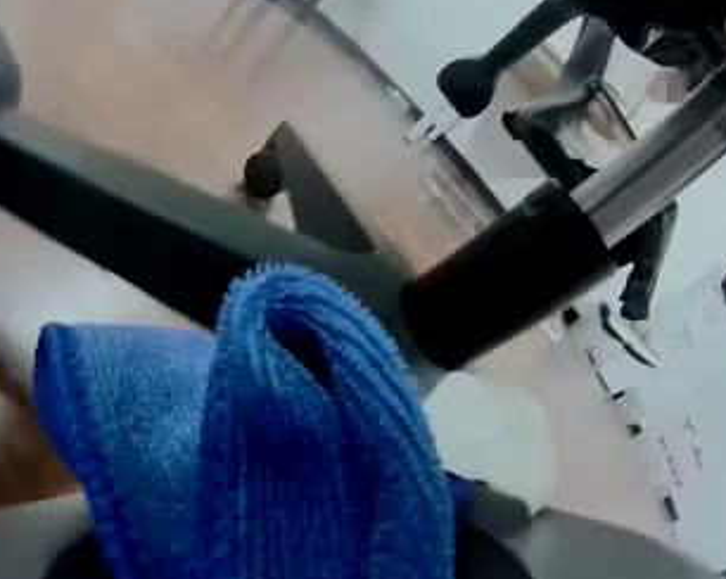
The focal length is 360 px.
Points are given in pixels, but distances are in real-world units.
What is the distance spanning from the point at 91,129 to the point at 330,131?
0.682 metres

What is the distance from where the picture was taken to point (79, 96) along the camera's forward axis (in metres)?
0.302

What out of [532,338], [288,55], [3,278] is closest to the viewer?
[3,278]

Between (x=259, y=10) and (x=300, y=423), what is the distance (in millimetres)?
1768

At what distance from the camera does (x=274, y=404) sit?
64 millimetres

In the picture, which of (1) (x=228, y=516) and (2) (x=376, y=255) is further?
(2) (x=376, y=255)

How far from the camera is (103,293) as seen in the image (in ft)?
0.738

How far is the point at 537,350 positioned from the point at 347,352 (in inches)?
60.05

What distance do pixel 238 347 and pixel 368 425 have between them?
1.14 inches

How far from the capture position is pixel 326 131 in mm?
862

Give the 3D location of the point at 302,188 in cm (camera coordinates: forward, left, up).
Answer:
(29.8, 5.1, 8.7)

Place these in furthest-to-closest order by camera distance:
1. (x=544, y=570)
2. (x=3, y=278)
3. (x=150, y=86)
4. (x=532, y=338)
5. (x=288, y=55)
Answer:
(x=532, y=338) > (x=288, y=55) > (x=150, y=86) > (x=3, y=278) > (x=544, y=570)

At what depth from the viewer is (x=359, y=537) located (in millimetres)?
60

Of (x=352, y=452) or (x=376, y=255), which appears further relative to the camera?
(x=376, y=255)

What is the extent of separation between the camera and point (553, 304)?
0.150 meters

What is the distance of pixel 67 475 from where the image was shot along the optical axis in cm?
14.7

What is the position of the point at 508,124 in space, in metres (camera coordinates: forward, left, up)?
(1.227, -0.547, 0.592)

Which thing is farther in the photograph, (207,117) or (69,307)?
(207,117)

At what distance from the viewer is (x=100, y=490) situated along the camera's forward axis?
0.164 feet

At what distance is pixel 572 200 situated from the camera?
140 millimetres

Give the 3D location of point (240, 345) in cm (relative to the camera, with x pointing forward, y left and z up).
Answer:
(6.5, 2.3, -1.1)

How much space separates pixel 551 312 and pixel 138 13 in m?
0.861

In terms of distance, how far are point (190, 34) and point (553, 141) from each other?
1.083 m
